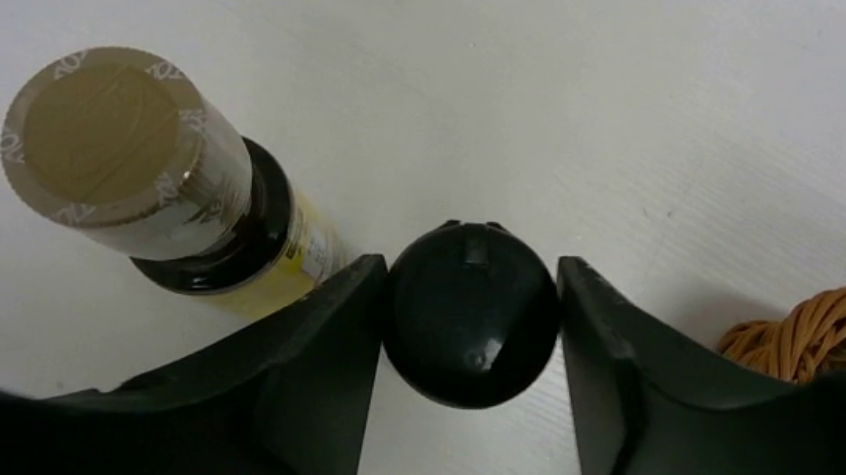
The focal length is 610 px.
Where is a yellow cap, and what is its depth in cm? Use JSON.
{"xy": [116, 147], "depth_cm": 8.5}
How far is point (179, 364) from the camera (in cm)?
8.3
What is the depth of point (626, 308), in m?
0.106
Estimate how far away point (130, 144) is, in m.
0.085
